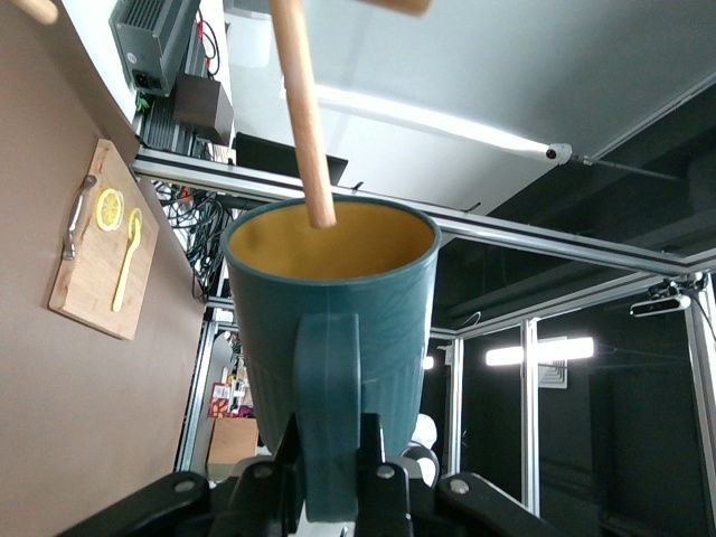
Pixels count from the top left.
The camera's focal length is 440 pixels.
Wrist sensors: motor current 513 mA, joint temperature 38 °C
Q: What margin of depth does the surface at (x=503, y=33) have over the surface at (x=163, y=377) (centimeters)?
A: 134.2
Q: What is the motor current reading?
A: 513 mA
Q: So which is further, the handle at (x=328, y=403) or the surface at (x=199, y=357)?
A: surface at (x=199, y=357)
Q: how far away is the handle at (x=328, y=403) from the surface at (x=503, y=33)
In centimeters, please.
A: 303.2
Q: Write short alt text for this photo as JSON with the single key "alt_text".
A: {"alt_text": "A robot gripper holds a blue-green mug by its handle, with a wooden board to the left and a metal frame behind."}
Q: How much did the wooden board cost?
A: I can't tell the board's price from a photo.
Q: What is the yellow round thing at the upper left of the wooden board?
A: A lemon slice
